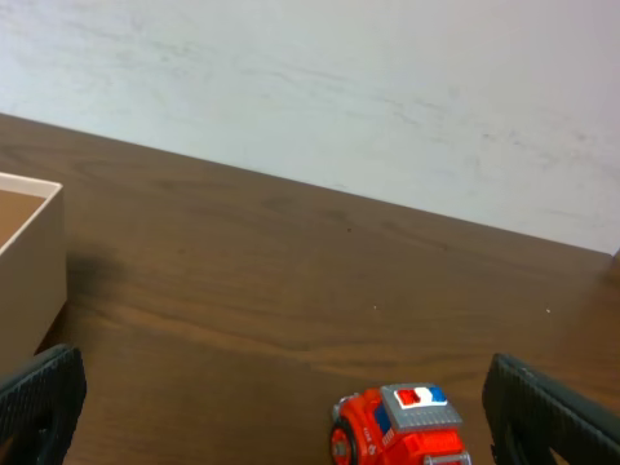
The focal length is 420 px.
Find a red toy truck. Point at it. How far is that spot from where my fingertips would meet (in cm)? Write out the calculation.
Where the fingertips would meet: pixel (276, 384), depth ≈ 9.5 cm
Red toy truck: pixel (398, 421), depth ≈ 21.8 cm
Ahead = object depth - fingertip depth = 21.8 - 9.5 = 12.3 cm
Right of the fingertips ≈ 6.3 cm
Down from the fingertips ≈ 6.5 cm
Straight-line distance = √(ahead² + right² + down²) = √(12.3² + 6.3² + 6.5²) = 15.3 cm
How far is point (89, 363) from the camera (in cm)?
28.2
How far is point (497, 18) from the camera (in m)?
0.503
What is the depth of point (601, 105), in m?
0.548
